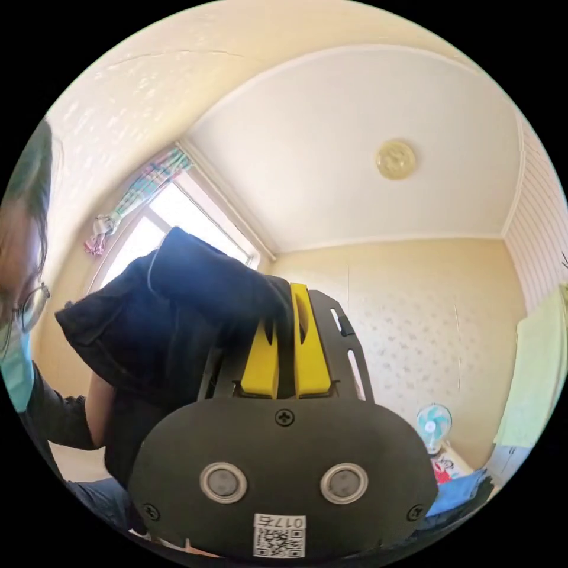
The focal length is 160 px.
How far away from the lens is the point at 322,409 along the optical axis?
4.5 centimetres

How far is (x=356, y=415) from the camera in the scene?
42 millimetres

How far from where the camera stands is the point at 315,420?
42 millimetres

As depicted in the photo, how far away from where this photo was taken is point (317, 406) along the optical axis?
0.047 meters

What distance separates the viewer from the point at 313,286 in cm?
211.3
